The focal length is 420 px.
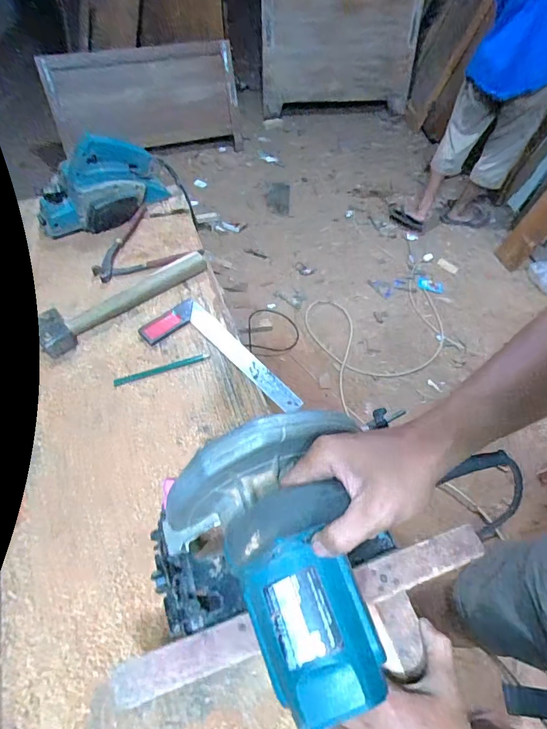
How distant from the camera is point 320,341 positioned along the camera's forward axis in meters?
1.692

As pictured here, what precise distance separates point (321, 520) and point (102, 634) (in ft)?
1.267

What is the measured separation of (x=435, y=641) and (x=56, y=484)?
1.713 ft

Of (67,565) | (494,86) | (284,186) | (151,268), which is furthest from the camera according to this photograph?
(284,186)

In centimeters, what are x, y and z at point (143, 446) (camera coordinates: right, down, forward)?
(-20.2, 12.8, 66.1)

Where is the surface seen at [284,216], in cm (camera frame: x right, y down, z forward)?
(6.6, -85.9, 245.6)

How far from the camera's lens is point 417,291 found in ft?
6.379

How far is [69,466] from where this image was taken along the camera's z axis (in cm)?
63.2

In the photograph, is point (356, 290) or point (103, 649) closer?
point (103, 649)

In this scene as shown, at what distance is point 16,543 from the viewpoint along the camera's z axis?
57.8 cm

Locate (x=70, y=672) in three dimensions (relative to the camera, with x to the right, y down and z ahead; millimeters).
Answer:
(-235, 356, 491)

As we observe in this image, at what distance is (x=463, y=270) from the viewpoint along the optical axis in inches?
80.71

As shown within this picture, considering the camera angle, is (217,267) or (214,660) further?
(217,267)

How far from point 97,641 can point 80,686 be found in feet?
0.144

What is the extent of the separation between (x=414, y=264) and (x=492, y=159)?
0.629m

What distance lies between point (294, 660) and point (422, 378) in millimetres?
1406

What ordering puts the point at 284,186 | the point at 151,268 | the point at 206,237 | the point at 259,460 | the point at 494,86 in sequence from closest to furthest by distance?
the point at 259,460 → the point at 151,268 → the point at 494,86 → the point at 206,237 → the point at 284,186

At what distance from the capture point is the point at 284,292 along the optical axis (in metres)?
1.912

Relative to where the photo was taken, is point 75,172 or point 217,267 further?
point 217,267

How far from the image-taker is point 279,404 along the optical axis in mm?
722

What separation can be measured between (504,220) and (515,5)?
1005 mm

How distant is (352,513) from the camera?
297mm

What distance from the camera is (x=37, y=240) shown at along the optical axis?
0.972 metres
